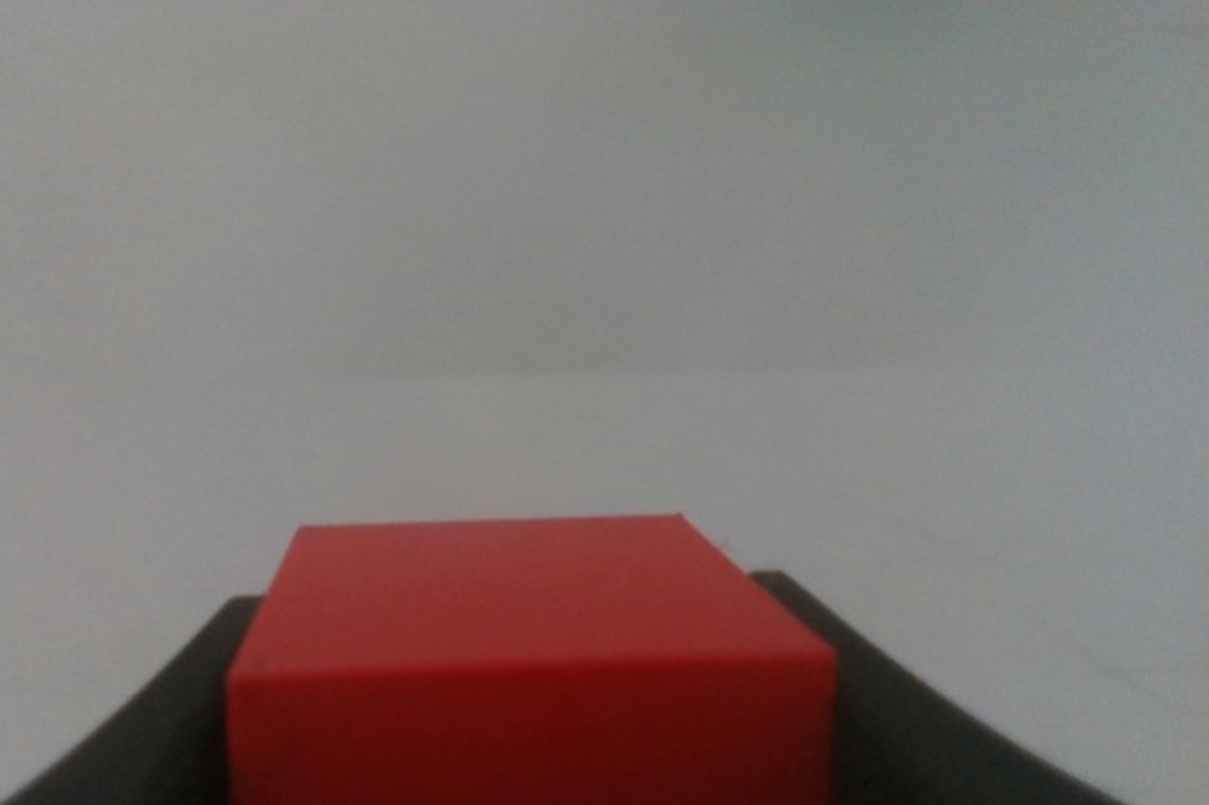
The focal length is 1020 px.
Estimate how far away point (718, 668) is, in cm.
9.7
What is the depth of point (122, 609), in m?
0.205
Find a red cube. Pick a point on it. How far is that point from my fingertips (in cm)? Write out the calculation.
Where the fingertips would meet: at (520, 672), depth: about 11.9 cm
Red cube: at (544, 664), depth: about 9.5 cm
Forward = object depth - fingertip depth = 9.5 - 11.9 = -2.4 cm
Right of the fingertips: about 0.1 cm
Down from the fingertips: about -0.7 cm
Total distance = sqrt(forward^2 + right^2 + down^2) = sqrt((-2.4)^2 + 0.1^2 + (-0.7)^2) = 2.5 cm
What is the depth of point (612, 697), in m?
0.095
